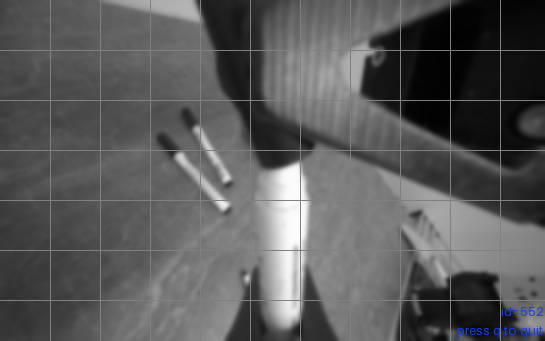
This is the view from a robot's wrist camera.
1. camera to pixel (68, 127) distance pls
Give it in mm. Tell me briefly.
The picture puts pixel (68, 127) at a depth of 219 mm.
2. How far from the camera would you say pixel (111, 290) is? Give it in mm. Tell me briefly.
Measured from the camera, pixel (111, 290) is 179 mm away.
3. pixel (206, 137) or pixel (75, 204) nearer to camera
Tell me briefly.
Depth-wise, of pixel (206, 137) and pixel (75, 204), the nearer is pixel (75, 204).
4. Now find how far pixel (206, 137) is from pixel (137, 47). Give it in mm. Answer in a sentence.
Measured in 3D, the distance from pixel (137, 47) to pixel (206, 137) is 194 mm.
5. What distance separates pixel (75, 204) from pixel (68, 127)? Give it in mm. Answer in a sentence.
A string stretched from pixel (75, 204) to pixel (68, 127) would measure 90 mm.
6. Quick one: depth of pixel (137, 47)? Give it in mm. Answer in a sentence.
In this image, the depth of pixel (137, 47) is roughly 323 mm.
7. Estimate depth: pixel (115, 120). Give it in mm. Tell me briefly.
Pixel (115, 120) appears at a camera distance of 250 mm.
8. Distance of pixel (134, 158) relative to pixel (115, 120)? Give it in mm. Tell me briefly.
The distance from pixel (115, 120) to pixel (134, 158) is 57 mm.
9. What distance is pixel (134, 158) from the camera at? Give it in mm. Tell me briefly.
The depth at pixel (134, 158) is 241 mm.
